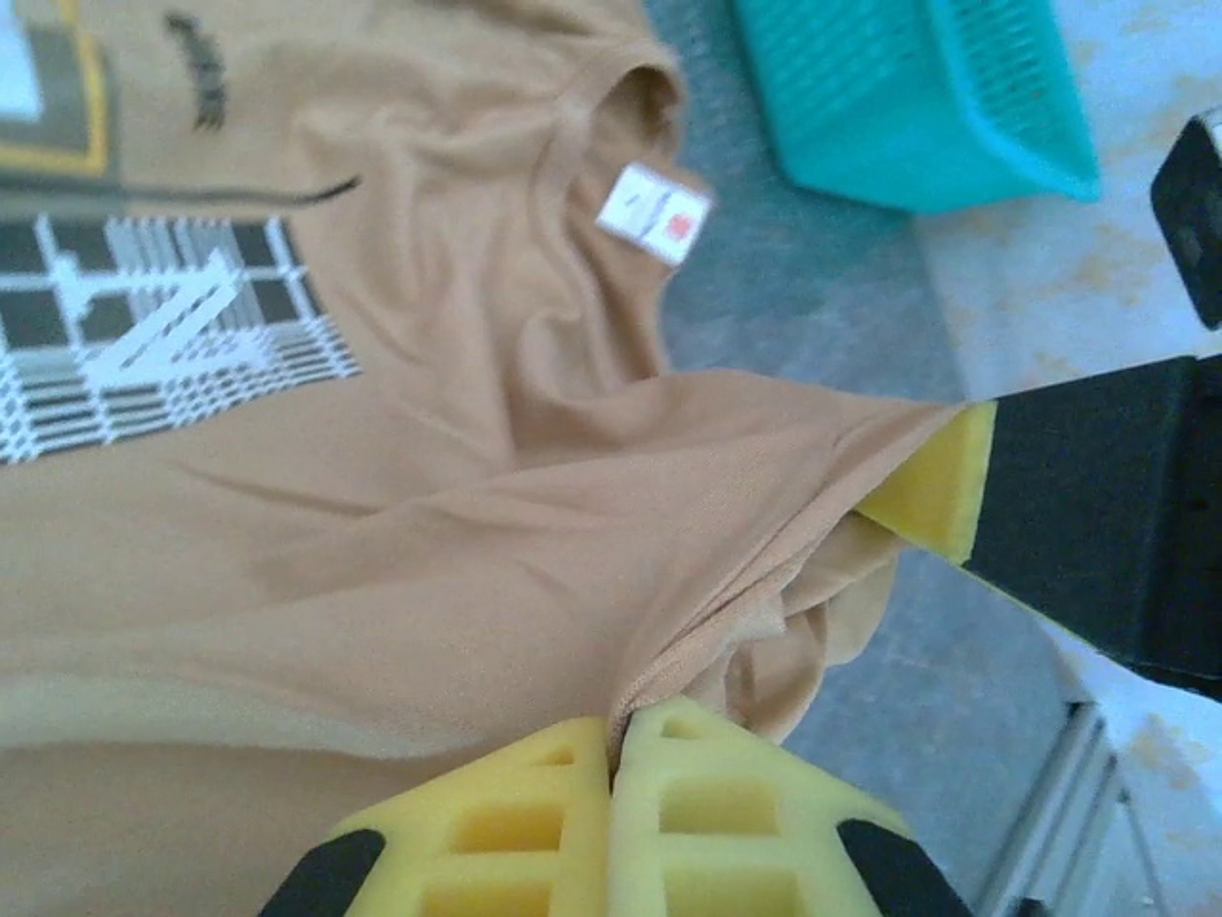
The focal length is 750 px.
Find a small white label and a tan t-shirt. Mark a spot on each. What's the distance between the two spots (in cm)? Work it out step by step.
Small white label: at (652, 211), depth: about 29.1 cm
Tan t-shirt: at (287, 606), depth: about 16.3 cm
Difference across the image: about 15.6 cm
Depth difference = 29.1 - 16.3 = 12.8 cm
Straight-line distance = sqrt(difference across the image^2 + depth difference^2) = sqrt(15.6^2 + 12.8^2) = 20.2 cm
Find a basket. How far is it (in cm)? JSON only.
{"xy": [923, 106], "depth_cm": 32.6}
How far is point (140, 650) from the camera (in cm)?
15.1
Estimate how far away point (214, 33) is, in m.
0.193
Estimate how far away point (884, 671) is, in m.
0.372
